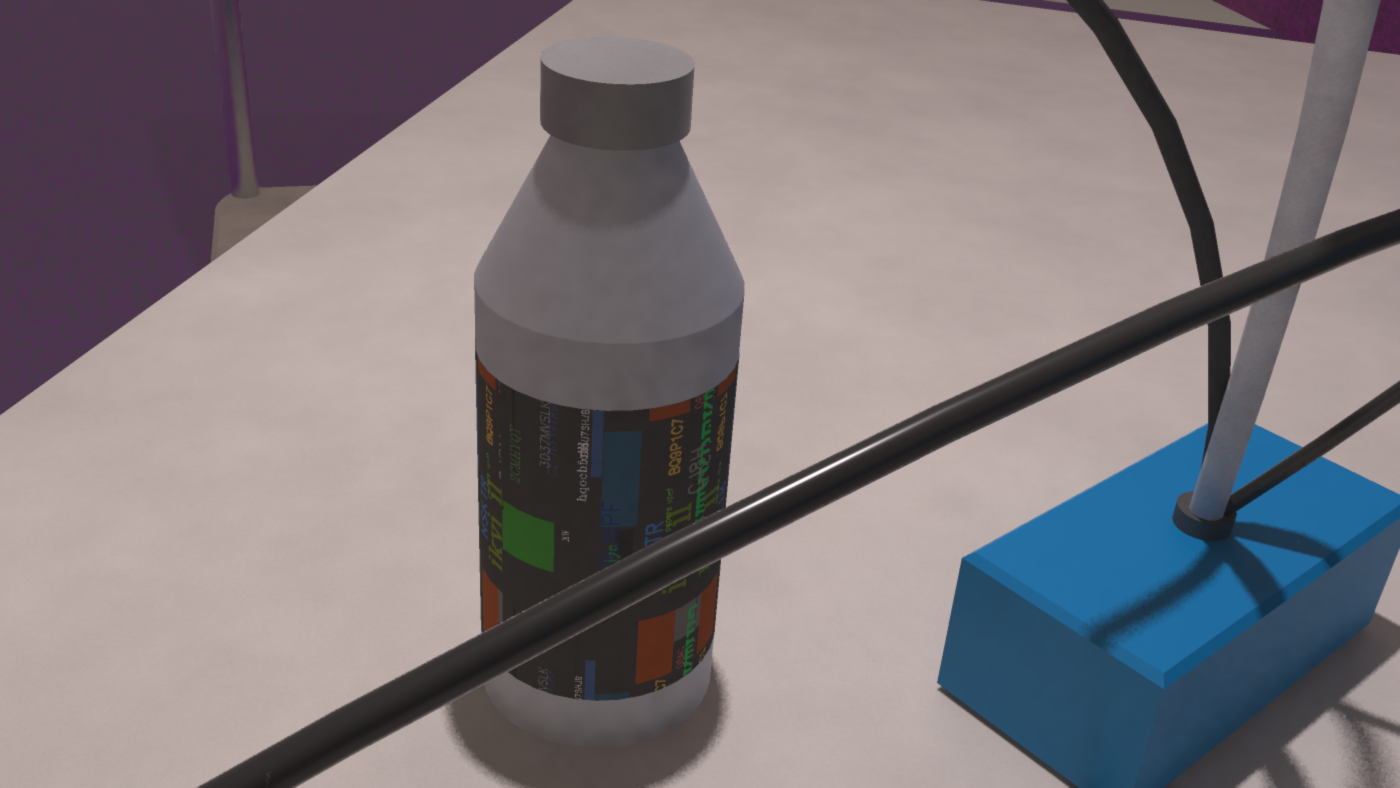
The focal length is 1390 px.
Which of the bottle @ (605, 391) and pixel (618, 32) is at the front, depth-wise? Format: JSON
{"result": "bottle @ (605, 391)"}

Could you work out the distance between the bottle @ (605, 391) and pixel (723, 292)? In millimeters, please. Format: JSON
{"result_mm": 32}

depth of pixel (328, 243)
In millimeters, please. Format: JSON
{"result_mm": 550}

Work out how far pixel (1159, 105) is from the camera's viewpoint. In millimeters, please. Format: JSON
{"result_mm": 266}

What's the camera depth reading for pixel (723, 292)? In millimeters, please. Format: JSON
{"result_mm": 283}

